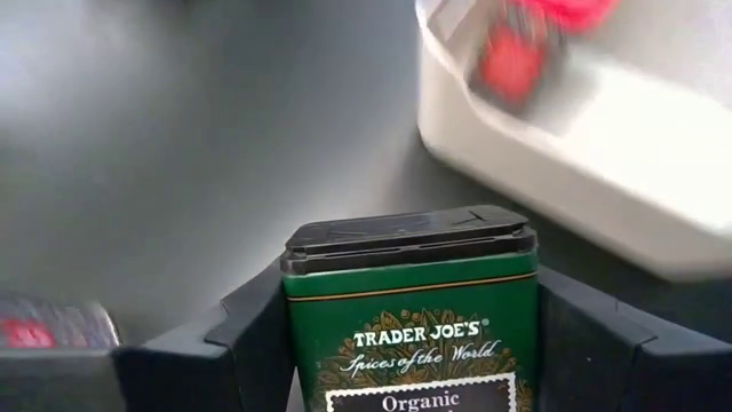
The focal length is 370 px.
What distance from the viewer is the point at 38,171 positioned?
0.713ft

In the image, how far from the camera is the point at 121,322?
0.189 meters

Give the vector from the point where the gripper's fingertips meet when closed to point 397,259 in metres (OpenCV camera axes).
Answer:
(-0.004, -0.009, -0.034)

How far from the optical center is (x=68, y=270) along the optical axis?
7.76 inches

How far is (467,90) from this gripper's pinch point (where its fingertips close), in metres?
0.095

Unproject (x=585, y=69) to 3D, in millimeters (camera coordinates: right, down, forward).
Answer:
(148, -97, 252)

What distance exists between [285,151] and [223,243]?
0.215ft

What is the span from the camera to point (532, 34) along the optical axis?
0.576ft

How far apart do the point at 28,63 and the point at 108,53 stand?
0.051 m

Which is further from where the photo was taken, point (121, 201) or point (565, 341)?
point (121, 201)

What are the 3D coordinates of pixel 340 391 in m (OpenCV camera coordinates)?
(-0.006, 0.039, 0.079)

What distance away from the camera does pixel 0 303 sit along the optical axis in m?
0.190

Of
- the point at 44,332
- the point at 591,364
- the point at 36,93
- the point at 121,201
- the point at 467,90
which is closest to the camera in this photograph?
the point at 591,364

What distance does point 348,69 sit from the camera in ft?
0.823

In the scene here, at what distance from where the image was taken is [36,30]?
10.05 inches

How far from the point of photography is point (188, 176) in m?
0.219

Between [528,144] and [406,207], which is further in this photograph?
[406,207]

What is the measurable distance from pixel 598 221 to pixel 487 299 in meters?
0.145

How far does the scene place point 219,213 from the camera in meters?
0.212

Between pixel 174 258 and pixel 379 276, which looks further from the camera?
pixel 174 258

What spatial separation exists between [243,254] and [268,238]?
0.016m

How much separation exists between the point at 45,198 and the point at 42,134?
0.045 meters

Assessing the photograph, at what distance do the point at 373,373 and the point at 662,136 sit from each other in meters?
0.257

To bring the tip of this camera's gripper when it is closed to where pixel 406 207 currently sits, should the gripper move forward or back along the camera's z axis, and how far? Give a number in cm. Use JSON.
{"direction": "forward", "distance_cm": 10.6}

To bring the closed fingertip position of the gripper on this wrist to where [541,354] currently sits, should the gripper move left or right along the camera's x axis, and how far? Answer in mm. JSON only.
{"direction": "right", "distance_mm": 29}

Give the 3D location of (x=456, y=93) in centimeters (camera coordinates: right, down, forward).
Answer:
(3.9, -5.2, 16.5)

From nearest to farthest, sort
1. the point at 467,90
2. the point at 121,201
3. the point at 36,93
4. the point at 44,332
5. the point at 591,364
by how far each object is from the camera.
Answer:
the point at 591,364, the point at 467,90, the point at 44,332, the point at 121,201, the point at 36,93
